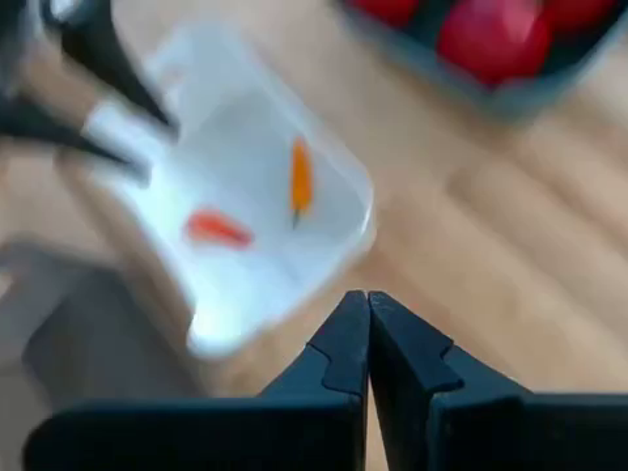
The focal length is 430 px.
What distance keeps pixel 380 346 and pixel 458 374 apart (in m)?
0.023

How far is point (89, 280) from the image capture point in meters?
0.380

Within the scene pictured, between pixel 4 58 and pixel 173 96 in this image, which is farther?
pixel 173 96

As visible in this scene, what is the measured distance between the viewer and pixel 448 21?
0.872 feet

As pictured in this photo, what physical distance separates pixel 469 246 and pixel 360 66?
166 mm

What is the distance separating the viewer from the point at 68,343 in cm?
37.5

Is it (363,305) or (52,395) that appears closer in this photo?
(363,305)

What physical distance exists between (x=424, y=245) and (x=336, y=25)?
0.197 m

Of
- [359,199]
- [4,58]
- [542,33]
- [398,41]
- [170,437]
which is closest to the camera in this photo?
[170,437]

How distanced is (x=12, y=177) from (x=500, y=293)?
1.513 feet

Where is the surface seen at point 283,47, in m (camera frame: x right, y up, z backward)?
(-0.026, 0.160, -0.362)

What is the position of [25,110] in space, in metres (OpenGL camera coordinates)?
(-0.128, 0.056, -0.192)

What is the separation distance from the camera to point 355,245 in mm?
308

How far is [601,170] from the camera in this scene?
0.273 meters

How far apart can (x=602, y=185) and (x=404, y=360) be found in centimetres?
27.4

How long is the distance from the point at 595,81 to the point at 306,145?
0.687 feet

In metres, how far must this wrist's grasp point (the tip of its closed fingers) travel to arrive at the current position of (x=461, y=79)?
0.207

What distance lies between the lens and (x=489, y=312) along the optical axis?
0.921 feet

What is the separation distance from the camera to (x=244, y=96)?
0.352 m

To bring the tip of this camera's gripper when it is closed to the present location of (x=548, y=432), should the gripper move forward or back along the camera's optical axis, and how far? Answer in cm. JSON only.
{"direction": "back", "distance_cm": 7.4}

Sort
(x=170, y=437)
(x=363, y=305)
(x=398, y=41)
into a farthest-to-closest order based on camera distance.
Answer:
(x=398, y=41) > (x=363, y=305) > (x=170, y=437)

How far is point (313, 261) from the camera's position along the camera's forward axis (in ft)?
1.034

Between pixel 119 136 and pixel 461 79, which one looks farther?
pixel 119 136

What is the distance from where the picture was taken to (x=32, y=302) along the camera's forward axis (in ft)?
1.193

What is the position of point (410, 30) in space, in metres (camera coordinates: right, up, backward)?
(0.074, 0.157, -0.320)

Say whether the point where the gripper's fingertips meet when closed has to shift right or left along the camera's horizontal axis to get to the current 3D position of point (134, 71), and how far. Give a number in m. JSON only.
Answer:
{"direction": "left", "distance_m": 0.111}

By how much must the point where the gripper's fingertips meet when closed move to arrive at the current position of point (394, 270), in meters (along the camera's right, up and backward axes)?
(0.043, -0.006, -0.195)
